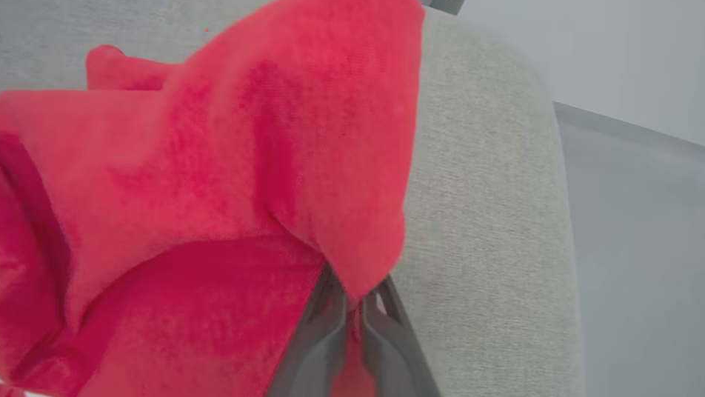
the point at (483, 247)-the point at (576, 92) closer to camera:
the point at (483, 247)
lens-to-point at (675, 113) distance:
71 centimeters
farthest of the point at (684, 99) and the point at (467, 395):
the point at (684, 99)
